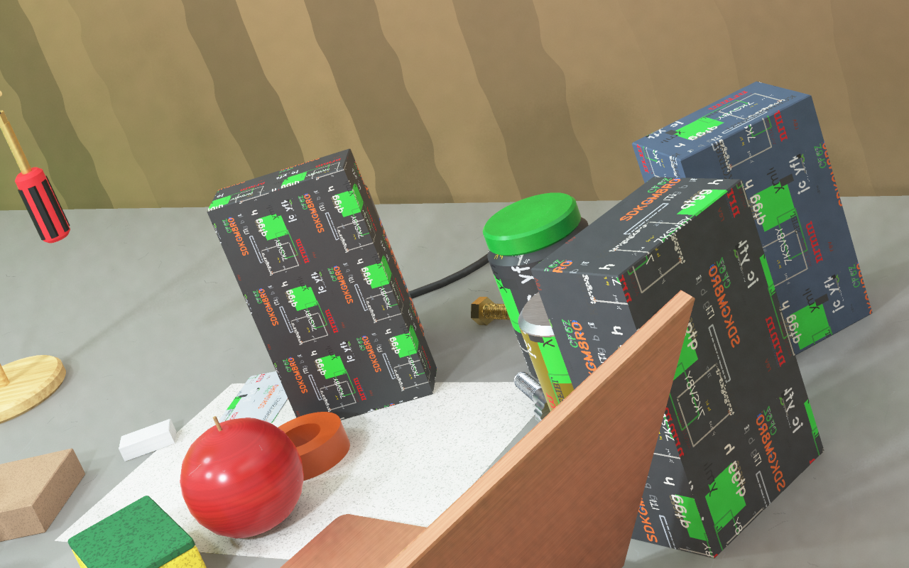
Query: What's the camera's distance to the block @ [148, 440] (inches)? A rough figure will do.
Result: Looks like 52 inches.
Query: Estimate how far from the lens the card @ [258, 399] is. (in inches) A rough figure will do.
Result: About 53 inches.
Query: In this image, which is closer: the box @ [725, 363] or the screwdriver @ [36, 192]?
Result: The box, by the look of it.
